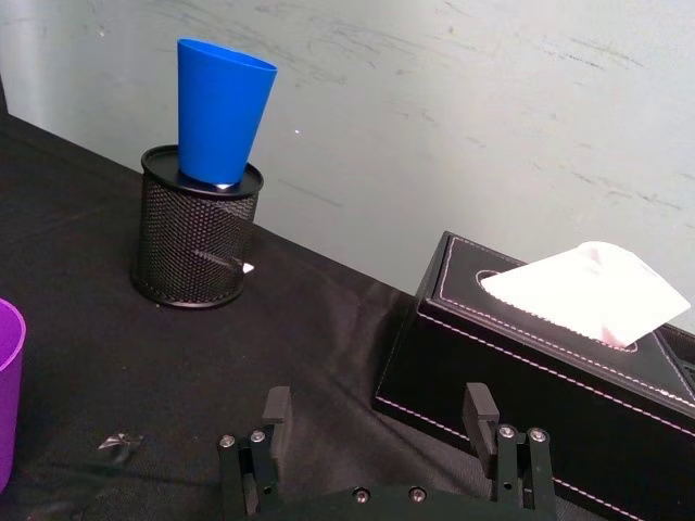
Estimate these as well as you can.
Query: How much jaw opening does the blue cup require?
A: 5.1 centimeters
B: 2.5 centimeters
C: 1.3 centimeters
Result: A
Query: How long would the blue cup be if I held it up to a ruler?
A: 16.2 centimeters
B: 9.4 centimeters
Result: B
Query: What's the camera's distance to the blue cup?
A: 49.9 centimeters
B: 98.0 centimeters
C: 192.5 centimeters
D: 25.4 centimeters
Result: D
